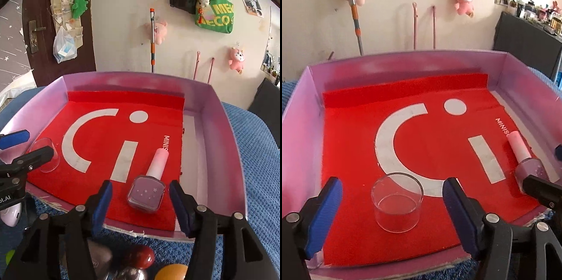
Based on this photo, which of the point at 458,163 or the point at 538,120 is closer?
the point at 458,163

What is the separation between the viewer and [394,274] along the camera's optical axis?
3.60 inches

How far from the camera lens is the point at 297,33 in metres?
0.903

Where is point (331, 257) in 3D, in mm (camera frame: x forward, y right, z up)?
(115, -67, -96)

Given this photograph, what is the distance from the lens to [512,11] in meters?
1.145

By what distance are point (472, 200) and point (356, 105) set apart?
20.3 cm

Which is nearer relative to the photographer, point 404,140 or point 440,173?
point 440,173

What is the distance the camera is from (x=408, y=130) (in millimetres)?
223

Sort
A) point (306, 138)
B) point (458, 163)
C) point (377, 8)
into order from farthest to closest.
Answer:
point (377, 8) > point (458, 163) > point (306, 138)

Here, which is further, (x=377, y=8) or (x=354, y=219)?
(x=377, y=8)

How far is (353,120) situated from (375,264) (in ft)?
0.554

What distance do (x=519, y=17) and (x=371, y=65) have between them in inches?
61.20

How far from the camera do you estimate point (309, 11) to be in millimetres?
825

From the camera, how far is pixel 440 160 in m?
0.200

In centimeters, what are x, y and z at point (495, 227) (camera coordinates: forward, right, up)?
(7.4, 3.5, -3.9)

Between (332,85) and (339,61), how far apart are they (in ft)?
0.116

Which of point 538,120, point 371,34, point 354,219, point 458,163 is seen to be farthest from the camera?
point 371,34

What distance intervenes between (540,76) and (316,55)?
1.340 meters

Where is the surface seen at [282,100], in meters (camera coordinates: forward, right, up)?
(0.242, -0.230, 0.066)

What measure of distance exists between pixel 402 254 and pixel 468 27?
5.018 feet

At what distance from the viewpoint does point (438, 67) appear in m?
0.252

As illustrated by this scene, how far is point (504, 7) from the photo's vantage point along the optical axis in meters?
1.166

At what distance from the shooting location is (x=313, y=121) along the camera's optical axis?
0.191 m
